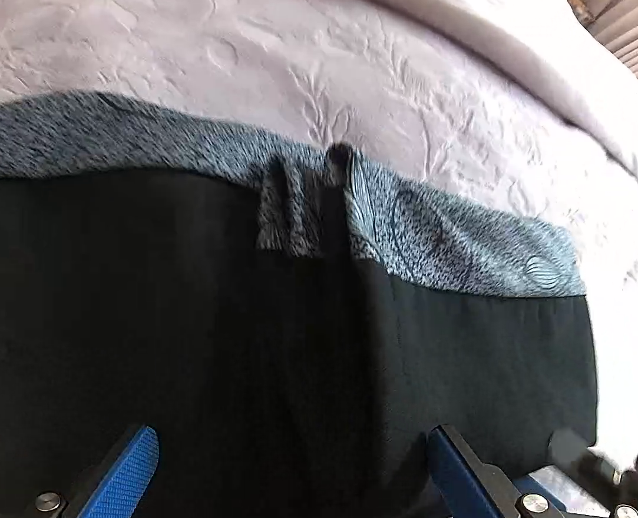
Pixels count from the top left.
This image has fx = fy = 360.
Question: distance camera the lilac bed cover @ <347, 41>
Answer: That's 8.9 inches.

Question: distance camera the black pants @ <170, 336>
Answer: That's 4.9 inches.

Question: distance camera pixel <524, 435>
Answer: That's 6.4 inches.

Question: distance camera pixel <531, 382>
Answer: That's 6.9 inches.

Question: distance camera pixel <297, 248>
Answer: That's 5.7 inches.

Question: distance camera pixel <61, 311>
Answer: That's 4.5 inches.

